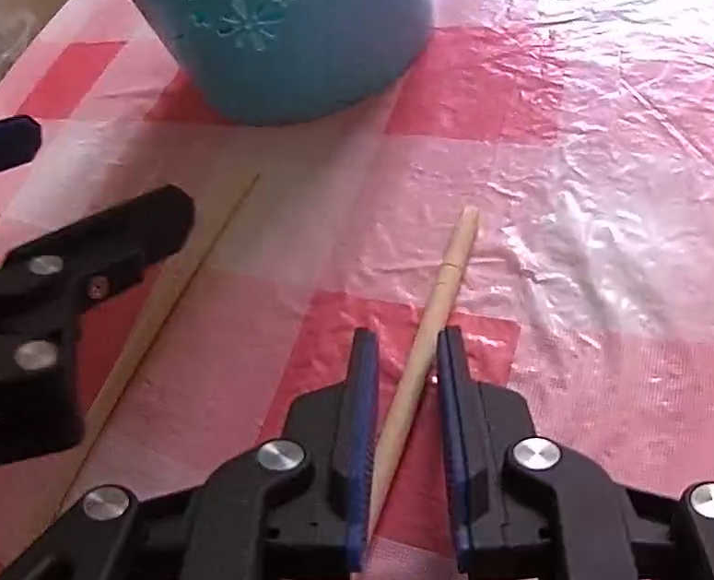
what's the real distance the spot at [573, 191] to the spot at [282, 65]
(Unit: cm) -> 9.7
quick q: the spot at [573, 191] under 6 cm from the cam? True or false? -> False
Report the depth value at the spot at [46, 402]. (Unit: cm) -> 8.4
